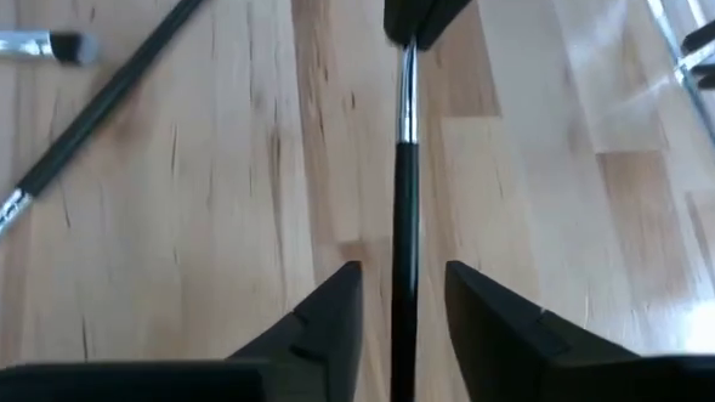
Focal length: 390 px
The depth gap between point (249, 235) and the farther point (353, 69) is 2.6 cm.
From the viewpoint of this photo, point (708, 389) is 3.4 cm away.
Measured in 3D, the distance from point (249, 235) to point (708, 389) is 12.6 cm.
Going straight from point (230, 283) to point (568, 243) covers 13.5 cm.
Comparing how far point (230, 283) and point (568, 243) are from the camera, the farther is point (568, 243).
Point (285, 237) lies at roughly 14.1 cm from the camera.
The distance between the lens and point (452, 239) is 15.2 cm.
